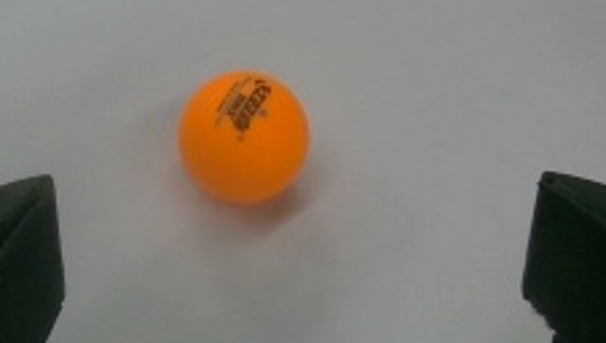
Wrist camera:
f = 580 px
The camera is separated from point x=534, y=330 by 7 inches.
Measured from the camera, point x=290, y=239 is 7 inches away.
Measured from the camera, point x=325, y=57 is 9 inches away.
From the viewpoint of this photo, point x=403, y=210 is 8 inches away.
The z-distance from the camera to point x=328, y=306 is 7 inches.
